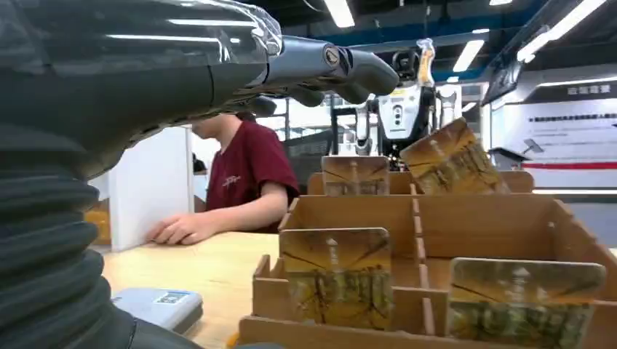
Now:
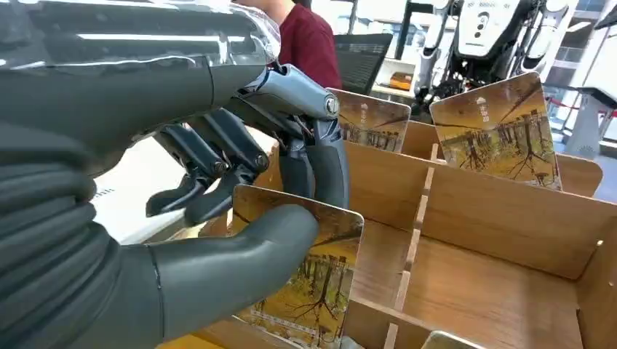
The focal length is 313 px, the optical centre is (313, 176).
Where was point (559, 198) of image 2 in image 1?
[511, 199]
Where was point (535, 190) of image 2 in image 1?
[493, 197]
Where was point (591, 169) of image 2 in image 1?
[521, 176]
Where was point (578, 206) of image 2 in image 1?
[524, 200]
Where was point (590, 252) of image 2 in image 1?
[547, 233]
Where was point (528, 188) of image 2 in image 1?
[488, 197]
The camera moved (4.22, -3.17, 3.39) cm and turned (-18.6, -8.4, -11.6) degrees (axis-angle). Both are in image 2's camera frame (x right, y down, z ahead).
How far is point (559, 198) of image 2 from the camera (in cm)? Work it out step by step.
Same point in image 1: (511, 199)
Lens distortion: small
Without the rotation = (511, 199) rotated by (18.6, 8.4, 11.6) degrees = (585, 143)
Shift in y = 143 - 198 = -55 px
Pixels from centre = 143 - 176 = -33 px
Depth = (focal length * move down - pixels from centre * move ahead) / shift = (313 * (-3.17) - (-33) * 3.39) / (-55) = (-992.21 - (-111.87)) / (-55) = -880.34 / (-55) = 16.0 cm
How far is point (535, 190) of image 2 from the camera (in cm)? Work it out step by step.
Same point in image 1: (493, 197)
Lens distortion: small
Without the rotation = (493, 197) rotated by (18.6, 8.4, 11.6) degrees = (565, 137)
Shift in y = 137 - 190 = -53 px
Pixels from centre = 137 - 176 = -39 px
Depth = (focal length * move down - pixels from centre * move ahead) / shift = (313 * (-3.17) - (-39) * 3.39) / (-53) = (-992.21 - (-132.21)) / (-53) = -860 / (-53) = 16.2 cm
